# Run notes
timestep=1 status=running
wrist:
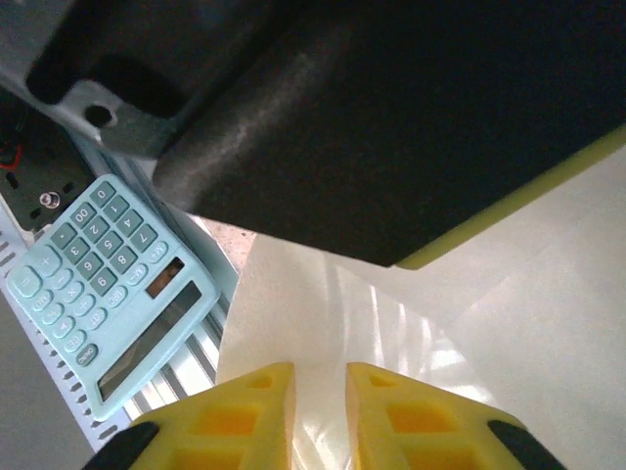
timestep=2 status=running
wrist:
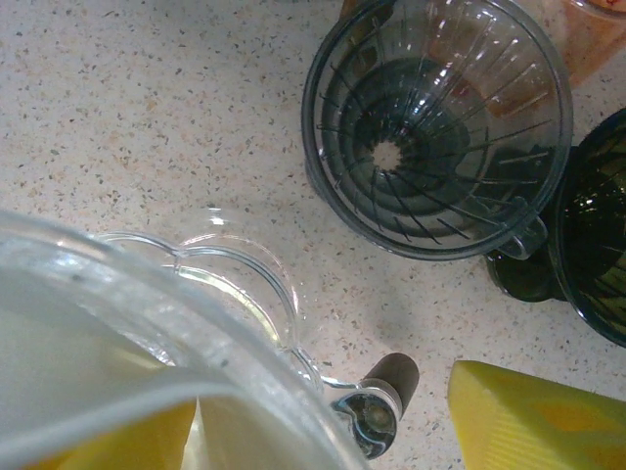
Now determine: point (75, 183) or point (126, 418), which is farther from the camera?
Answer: point (75, 183)
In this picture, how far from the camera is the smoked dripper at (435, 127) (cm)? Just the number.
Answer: 19.8
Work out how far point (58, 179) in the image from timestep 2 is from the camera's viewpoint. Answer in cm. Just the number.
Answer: 21.2
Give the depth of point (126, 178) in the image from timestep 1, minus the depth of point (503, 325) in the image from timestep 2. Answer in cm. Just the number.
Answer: 7.2
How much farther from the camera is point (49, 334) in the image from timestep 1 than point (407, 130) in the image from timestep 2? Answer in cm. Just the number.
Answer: 6.4
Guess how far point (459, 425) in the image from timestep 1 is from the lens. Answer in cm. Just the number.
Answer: 6.2
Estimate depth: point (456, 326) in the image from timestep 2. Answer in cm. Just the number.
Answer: 23.4
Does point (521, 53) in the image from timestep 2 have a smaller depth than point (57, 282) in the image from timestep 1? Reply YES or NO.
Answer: YES
